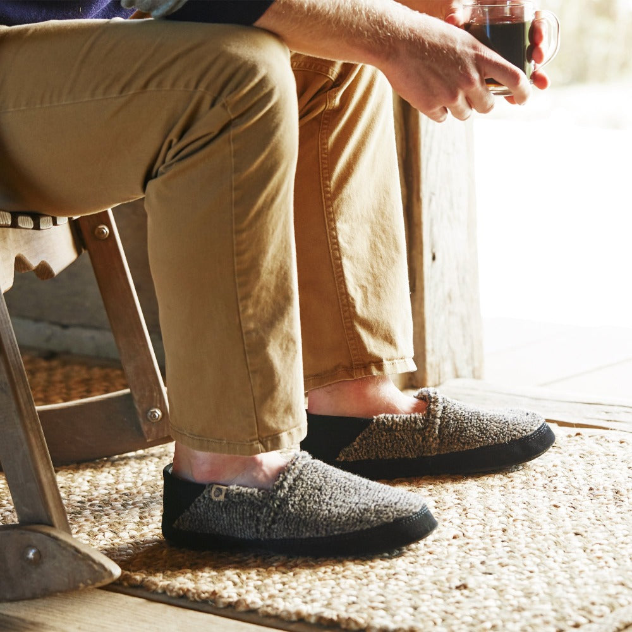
Question: Find the distance between the black slipper sole at (318, 545) and the camera.
Answer: I'd say 1.54 m.

Question: What's your best estimate of how long the black slipper sole at (318, 545) is?
Answer: I'd say 0.28 m.

Question: What is the longest measurement of the gray slipper at (295, 514)?
Answer: Roughly 0.29 m at its longest.

